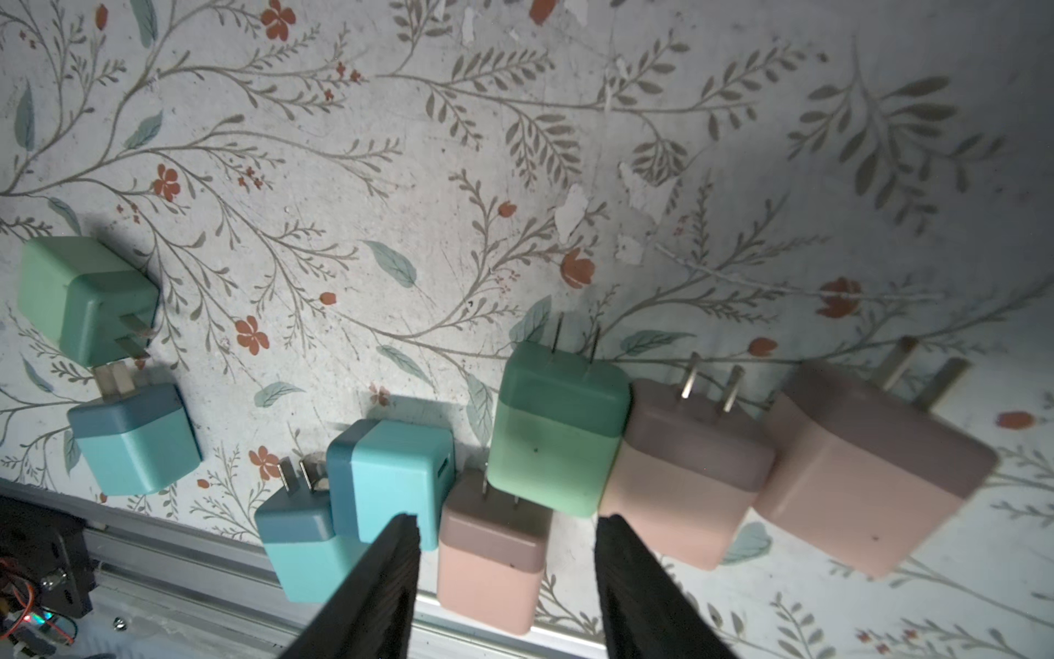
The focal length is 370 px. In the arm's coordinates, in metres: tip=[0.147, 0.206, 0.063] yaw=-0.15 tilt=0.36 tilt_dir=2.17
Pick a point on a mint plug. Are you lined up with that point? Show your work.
Mint plug: pixel (556, 434)
Going straight down, the gripper lands at: (538, 466)
Offset right in the picture ≈ 0.005 m
Offset up in the picture ≈ 0.011 m
Picture right, in the arm's axes = (cos(yaw), sin(yaw)) = (cos(-0.15), sin(-0.15)) = (0.989, -0.149)
Picture up, in the arm's axes = (-sin(yaw), cos(yaw)) = (0.149, 0.989)
Move = offset right × picture right + offset up × picture up = 0.005 × (0.989, -0.149) + 0.011 × (0.149, 0.989) = (0.007, 0.010) m
Target = tip + move = (0.147, 0.206) + (0.007, 0.010) = (0.154, 0.216) m
Distance to move = √(0.007² + 0.010²) = 0.012 m
Lined up (within 0.02 m)? 0.012 < 0.02, so yes
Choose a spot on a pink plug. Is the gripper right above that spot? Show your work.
Pink plug: pixel (492, 548)
Going straight down, the gripper lands at: (538, 466)
Offset right in the picture ≈ -0.016 m
Offset up in the picture ≈ -0.034 m
Picture right, in the arm's axes = (cos(yaw), sin(yaw)) = (cos(-0.15), sin(-0.15)) = (0.989, -0.149)
Picture up, in the arm's axes = (-sin(yaw), cos(yaw)) = (0.149, 0.989)
Move = offset right × picture right + offset up × picture up = -0.016 × (0.989, -0.149) + (-0.034) × (0.149, 0.989) = (-0.021, -0.031) m
Target = tip + move = (0.147, 0.206) + (-0.021, -0.031) = (0.126, 0.175) m
Distance to move = √((-0.021)² + (-0.031)²) = 0.037 m
Lined up (within 0.02 m)? 0.037 ≥ 0.02, so no
